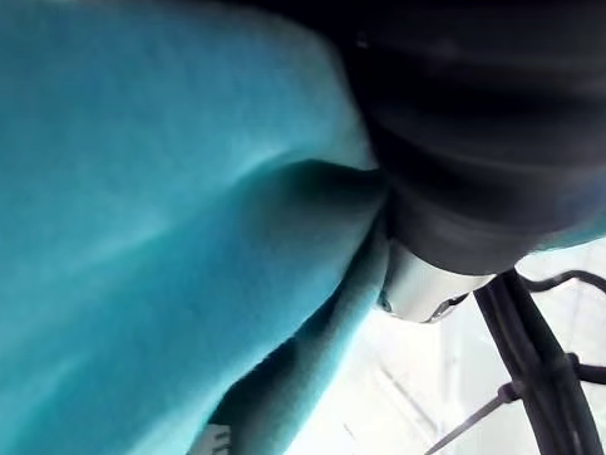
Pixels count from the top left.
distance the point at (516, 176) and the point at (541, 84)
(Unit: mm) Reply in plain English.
Between the point at (516, 176) and the point at (541, 84), the distance is 19 millimeters.
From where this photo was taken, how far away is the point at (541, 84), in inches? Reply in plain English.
Along the camera's viewing axis, the point at (541, 84) is 2.3 inches out.
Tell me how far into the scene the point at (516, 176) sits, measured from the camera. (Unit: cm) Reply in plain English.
Along the camera's viewing axis, the point at (516, 176) is 7.3 centimeters out.
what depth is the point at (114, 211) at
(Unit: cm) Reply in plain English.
The distance from the camera to the point at (114, 211) is 6.4 centimeters.
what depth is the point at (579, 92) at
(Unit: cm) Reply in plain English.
From where the picture was taken, the point at (579, 92) is about 5.9 centimeters away.
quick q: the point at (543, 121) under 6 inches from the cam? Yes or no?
yes
